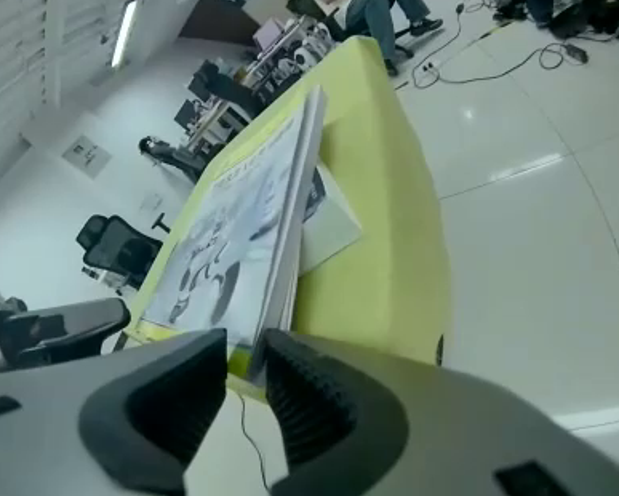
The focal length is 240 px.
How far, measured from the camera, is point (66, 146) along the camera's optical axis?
2.073 m

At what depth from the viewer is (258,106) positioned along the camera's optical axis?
6.505 ft

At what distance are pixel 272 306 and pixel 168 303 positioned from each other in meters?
0.124

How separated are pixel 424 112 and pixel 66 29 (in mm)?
3830

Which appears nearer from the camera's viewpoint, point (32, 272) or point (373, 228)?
point (373, 228)

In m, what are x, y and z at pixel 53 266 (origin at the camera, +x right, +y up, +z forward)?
(-3.124, -0.356, 1.985)

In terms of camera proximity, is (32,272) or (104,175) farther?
(104,175)

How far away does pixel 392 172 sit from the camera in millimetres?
194

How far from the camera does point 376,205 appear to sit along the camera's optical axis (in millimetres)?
174

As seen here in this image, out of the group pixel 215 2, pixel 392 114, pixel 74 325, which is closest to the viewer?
pixel 74 325

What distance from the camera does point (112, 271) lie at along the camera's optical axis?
1.554 meters

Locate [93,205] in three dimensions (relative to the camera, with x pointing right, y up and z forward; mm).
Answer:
(-2858, 505, 2386)

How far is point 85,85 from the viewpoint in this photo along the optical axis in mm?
2233

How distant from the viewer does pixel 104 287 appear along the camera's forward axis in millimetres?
2469

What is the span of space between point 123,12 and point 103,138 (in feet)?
6.005

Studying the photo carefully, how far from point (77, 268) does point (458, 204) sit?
3762 millimetres

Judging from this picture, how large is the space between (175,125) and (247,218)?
173.63 inches

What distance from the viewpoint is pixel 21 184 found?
5.417 feet

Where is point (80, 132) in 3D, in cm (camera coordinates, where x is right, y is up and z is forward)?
(-320.6, 162.5, 221.5)

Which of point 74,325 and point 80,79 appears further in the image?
point 80,79

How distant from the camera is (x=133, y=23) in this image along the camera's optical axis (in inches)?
83.87

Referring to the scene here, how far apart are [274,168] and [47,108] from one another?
14.436 feet

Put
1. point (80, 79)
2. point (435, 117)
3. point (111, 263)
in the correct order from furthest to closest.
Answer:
point (80, 79) > point (111, 263) > point (435, 117)
